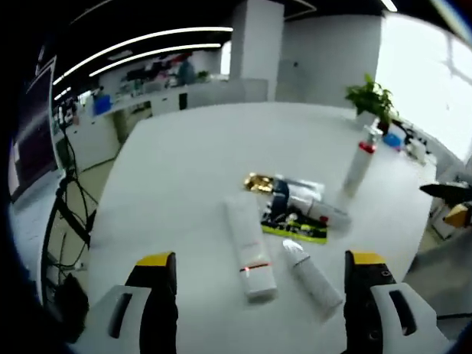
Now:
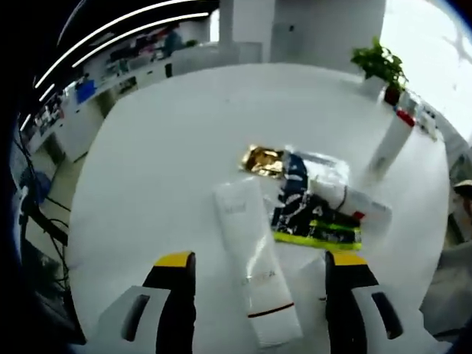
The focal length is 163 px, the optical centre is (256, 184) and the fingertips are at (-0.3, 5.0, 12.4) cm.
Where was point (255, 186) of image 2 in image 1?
[252, 199]
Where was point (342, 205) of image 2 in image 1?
[309, 211]
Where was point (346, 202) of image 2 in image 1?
[313, 210]
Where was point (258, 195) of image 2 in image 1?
[253, 204]
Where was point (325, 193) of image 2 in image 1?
[298, 204]
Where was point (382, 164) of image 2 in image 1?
[351, 185]
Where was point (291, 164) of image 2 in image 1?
[278, 186]
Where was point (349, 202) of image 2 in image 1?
[315, 209]
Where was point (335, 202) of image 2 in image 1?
[305, 210]
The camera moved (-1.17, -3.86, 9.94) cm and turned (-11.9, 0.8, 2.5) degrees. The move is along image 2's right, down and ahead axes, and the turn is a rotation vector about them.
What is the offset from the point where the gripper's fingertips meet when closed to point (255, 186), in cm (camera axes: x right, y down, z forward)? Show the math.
Same point in image 1: (252, 199)
Lens distortion: small
Corrected for the turn = (252, 199) rotated by (11.9, -0.8, -2.5) degrees = (250, 165)
Parallax in y = 165 - 186 = -21 px
Pixels from centre = 165 - 184 = -19 px
Depth = (focal length * move down - pixels from centre * move ahead) / parallax = (163 * (-3.86) - (-19) * 9.94) / (-21) = (-629.18 - (-188.86)) / (-21) = -440.32 / (-21) = 21.0 cm
Right of the camera = (x - centre x) * depth / focal length = (255 - 256) * 21.0 / 163 = -0.1 cm
Down from the camera = (y - centre y) * depth / focal length = (186 - 184) * 21.0 / 163 = 0.3 cm
Offset = (right, down, depth) - fingertips = (-0.1, 0.3, 21.0) - (-0.3, 5.0, 12.4) = (0.2, -4.7, 8.6) cm
Between the fingers? no
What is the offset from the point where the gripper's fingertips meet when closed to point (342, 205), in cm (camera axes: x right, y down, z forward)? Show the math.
Same point in image 1: (309, 211)
Lens distortion: too large to triangulate
Estimated depth: about 17.4 cm
Right of the camera: about 10.3 cm
Down from the camera: about 2.5 cm
Offset = (right, down, depth) - fingertips = (10.3, 2.5, 17.4) - (-0.3, 5.0, 12.4) = (10.6, -2.5, 5.0) cm
Between the fingers? no
